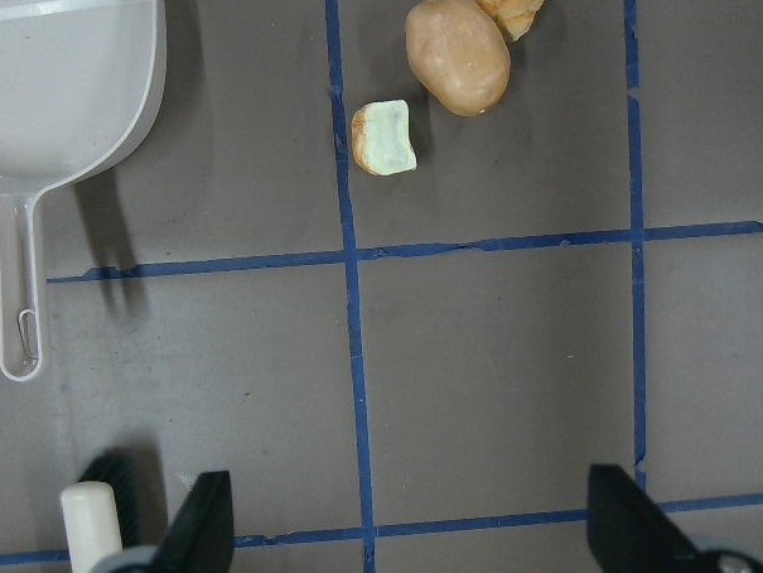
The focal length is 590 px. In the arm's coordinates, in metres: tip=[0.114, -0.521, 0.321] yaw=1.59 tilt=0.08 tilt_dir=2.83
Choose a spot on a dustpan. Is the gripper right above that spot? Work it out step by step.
Dustpan: pixel (61, 58)
Where the gripper would land: (368, 325)
Gap right in the image ≈ -0.235 m
Gap up in the image ≈ 0.217 m
Image right, in the arm's axes = (cos(yaw), sin(yaw)) = (cos(1.59), sin(1.59)) = (-0.019, 1.000)
Image up, in the arm's axes = (-sin(yaw), cos(yaw)) = (-1.000, -0.019)
Move = gap right * image right + gap up * image up = -0.235 * (-0.019, 1.000) + 0.217 * (-1.000, -0.019) = (-0.213, -0.239) m
New position = tip + move = (0.114, -0.521) + (-0.213, -0.239) = (-0.099, -0.760) m
Distance to move = sqrt((-0.213)^2 + (-0.239)^2) = 0.320 m
Lined up (within 0.02 m)? 0.320 >= 0.02, so no
